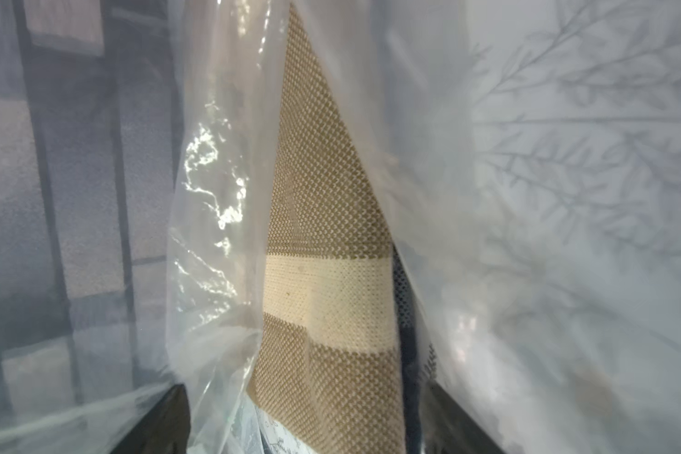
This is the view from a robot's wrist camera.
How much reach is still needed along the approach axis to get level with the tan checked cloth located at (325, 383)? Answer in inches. about 0.7 in
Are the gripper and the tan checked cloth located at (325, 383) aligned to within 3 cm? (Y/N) Y
